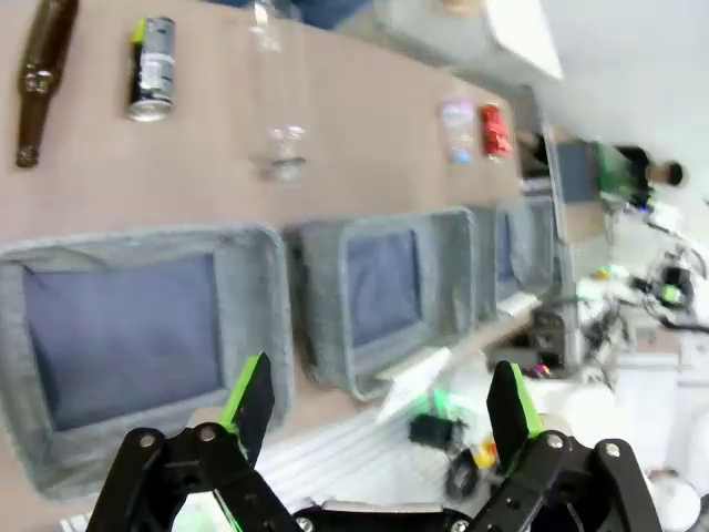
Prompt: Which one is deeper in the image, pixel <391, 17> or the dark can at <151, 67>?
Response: pixel <391, 17>

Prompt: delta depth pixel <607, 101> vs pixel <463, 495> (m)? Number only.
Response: 1.57

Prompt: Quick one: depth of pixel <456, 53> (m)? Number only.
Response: 2.32

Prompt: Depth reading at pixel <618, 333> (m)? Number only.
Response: 2.12

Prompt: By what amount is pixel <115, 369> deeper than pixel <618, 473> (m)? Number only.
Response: 0.28

